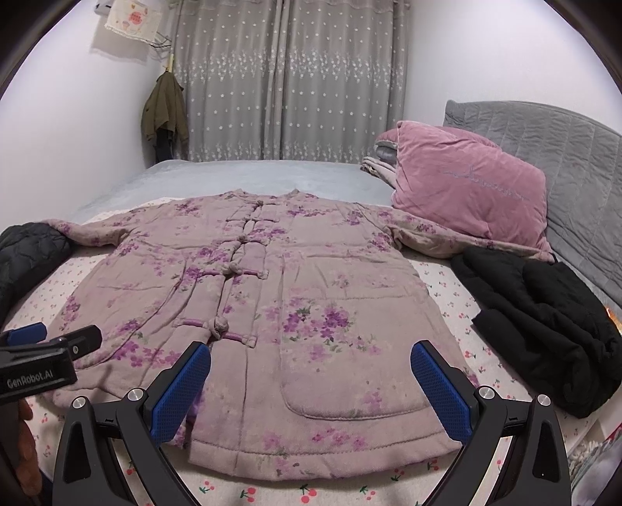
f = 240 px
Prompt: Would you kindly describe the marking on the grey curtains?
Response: The grey curtains have a pattern of small, light-coloured spots.

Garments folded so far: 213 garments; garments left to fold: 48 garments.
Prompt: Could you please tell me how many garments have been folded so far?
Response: So far, 213 garments have been folded.

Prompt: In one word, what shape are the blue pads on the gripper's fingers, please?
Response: Rectangular

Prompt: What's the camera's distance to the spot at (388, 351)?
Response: roughly 22.4cm

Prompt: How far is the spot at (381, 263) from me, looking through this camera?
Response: roughly 37.2cm

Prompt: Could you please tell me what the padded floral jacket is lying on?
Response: On the bed

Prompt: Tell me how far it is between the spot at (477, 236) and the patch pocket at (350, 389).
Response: roughly 65.4cm

